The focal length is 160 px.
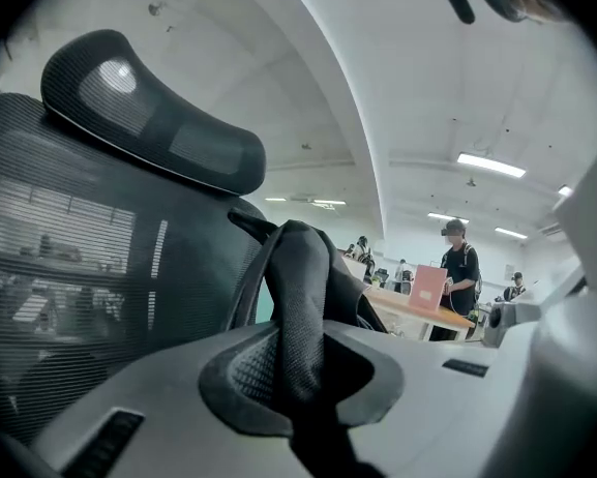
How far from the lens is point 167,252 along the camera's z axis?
172 millimetres

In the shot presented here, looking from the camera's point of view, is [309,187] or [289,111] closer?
[289,111]

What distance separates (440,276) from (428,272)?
90mm

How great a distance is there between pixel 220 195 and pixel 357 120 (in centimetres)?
146.9

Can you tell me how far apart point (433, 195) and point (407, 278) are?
8.483ft

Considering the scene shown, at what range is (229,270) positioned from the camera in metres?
0.26

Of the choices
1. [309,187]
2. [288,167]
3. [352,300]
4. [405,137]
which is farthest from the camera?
[309,187]

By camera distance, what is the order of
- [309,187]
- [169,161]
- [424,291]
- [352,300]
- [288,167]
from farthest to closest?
1. [309,187]
2. [288,167]
3. [424,291]
4. [169,161]
5. [352,300]

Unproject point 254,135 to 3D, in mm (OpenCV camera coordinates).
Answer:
(-87, -208, 274)

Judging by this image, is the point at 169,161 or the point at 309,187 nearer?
the point at 169,161

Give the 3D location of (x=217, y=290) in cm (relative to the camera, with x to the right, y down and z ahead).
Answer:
(-13.4, 8.5, 23.5)

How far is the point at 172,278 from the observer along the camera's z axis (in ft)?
0.57

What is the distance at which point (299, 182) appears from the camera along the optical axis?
515.8 cm

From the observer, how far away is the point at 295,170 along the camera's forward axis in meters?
4.49

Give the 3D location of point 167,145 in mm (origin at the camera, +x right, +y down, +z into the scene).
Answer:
(-182, -133, 161)

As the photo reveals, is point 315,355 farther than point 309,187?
No

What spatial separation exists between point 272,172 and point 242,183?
5.13 m

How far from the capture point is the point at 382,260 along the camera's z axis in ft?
17.74

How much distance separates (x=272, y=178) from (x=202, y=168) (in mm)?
5503

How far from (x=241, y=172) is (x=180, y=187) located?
0.11 metres

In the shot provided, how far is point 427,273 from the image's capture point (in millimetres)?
957

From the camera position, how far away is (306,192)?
572.9 cm

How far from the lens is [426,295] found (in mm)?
913
